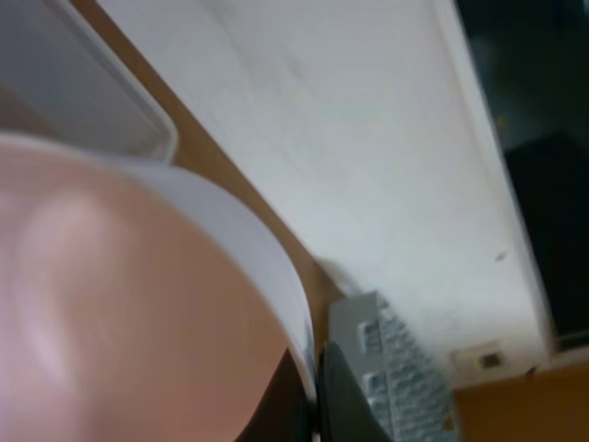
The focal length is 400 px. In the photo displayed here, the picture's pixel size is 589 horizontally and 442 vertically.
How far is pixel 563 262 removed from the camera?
805mm

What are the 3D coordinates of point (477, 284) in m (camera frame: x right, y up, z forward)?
(0.402, -0.138, 0.847)

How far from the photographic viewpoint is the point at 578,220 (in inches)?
28.45

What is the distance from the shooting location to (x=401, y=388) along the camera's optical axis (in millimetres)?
686

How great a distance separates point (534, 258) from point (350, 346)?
1.435 ft

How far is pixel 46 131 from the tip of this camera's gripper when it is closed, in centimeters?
37.7

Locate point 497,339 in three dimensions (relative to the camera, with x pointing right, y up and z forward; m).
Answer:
(0.525, -0.306, 0.995)

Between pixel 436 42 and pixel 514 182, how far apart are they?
301 millimetres

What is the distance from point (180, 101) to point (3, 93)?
258 mm

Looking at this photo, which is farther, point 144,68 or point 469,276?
point 469,276

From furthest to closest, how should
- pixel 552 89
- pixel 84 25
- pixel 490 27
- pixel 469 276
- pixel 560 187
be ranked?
pixel 469 276 > pixel 560 187 > pixel 552 89 > pixel 490 27 > pixel 84 25

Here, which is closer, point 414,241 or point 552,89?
point 552,89

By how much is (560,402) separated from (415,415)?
588 mm

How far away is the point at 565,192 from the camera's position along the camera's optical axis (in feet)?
2.226

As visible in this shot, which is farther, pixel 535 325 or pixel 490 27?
pixel 535 325

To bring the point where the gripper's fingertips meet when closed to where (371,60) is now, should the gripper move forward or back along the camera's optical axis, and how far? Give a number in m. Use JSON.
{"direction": "forward", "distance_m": 0.436}

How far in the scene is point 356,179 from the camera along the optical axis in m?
0.668

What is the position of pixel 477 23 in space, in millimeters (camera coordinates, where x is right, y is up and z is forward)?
(238, 256, 501)

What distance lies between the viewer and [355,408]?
0.066 m

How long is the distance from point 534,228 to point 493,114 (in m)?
0.285

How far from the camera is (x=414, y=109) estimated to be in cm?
57.7

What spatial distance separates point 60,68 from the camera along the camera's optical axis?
1.122 ft

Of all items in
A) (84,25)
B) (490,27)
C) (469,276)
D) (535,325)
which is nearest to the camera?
(84,25)

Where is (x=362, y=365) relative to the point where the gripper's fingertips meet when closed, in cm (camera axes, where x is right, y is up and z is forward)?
(11.2, -21.2, 57.7)

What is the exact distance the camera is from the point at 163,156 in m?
0.355

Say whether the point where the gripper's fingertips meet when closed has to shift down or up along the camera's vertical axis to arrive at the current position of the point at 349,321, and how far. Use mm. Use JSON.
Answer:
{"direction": "down", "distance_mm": 153}

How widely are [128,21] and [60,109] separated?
21.0 centimetres
